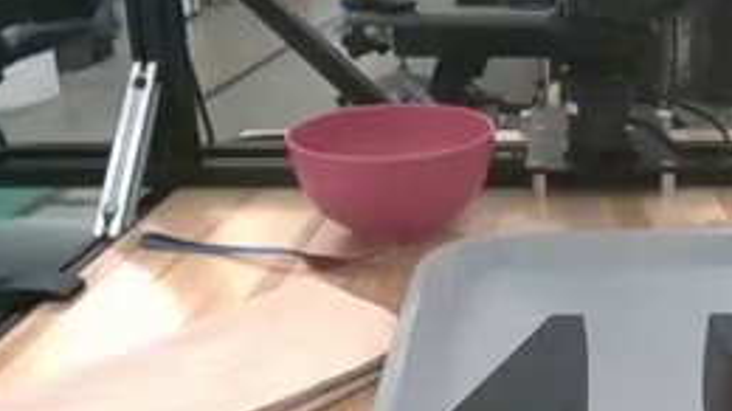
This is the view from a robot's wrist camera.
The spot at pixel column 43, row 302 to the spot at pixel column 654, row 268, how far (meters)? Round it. Best guess: 0.38 meters.
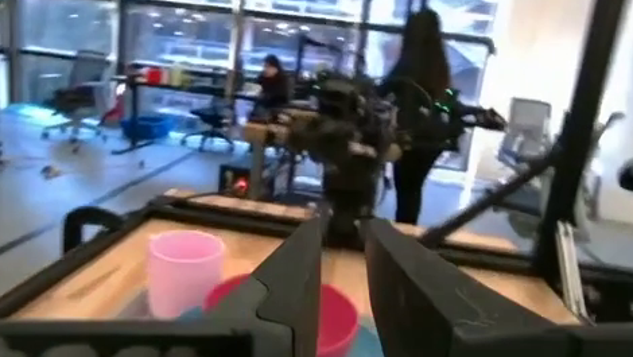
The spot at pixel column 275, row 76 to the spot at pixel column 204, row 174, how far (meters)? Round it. Best guess: 1.14 meters.
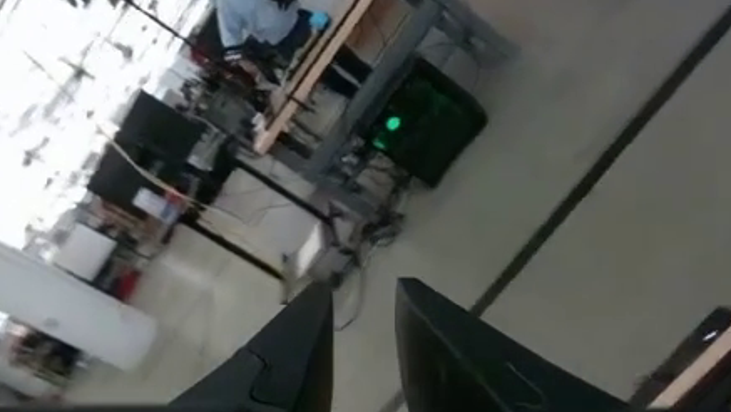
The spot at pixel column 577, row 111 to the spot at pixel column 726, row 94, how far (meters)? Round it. Best guess: 0.61 meters.
